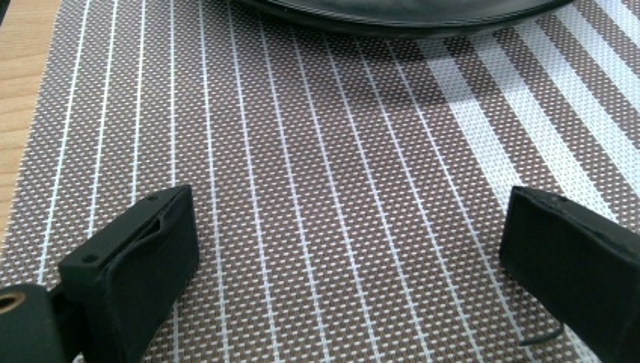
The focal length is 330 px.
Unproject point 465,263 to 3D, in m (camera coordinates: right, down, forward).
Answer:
(0.043, 0.024, 0.096)

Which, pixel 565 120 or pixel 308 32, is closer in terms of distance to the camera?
pixel 565 120

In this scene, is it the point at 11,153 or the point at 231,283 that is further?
the point at 11,153

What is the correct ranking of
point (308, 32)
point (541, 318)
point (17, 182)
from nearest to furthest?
point (541, 318), point (17, 182), point (308, 32)

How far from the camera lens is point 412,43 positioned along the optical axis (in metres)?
0.138

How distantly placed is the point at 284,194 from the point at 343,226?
2.2cm

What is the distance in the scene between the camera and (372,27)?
0.104 m

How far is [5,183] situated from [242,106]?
8.3cm

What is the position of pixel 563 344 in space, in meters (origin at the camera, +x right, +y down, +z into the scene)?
(0.065, 0.043, 0.086)

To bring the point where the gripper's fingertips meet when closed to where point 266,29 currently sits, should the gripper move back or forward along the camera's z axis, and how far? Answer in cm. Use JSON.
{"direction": "forward", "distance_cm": 2.9}

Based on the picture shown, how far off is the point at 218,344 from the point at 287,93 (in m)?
0.088

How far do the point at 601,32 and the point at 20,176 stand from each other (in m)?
0.235

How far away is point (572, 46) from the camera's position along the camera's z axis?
0.137 meters

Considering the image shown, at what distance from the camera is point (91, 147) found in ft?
0.377

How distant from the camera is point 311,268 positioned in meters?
0.095

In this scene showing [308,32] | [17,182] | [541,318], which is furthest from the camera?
[308,32]

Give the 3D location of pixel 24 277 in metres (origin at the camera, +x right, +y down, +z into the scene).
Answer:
(-0.086, 0.028, 0.095)

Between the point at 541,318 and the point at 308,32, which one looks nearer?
the point at 541,318

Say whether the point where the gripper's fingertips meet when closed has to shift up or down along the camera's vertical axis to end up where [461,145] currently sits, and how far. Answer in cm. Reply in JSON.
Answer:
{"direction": "up", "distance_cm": 2.0}

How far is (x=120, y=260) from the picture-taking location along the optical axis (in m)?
0.057

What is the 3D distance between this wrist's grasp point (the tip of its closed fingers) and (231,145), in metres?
0.045

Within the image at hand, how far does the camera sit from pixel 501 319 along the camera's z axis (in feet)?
0.291

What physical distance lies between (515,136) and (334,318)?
89mm

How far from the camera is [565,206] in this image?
0.070m

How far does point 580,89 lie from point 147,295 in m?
0.160

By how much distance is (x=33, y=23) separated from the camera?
0.147m

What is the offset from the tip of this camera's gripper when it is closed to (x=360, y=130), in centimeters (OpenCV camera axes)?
(0.5, -2.6, 0.4)
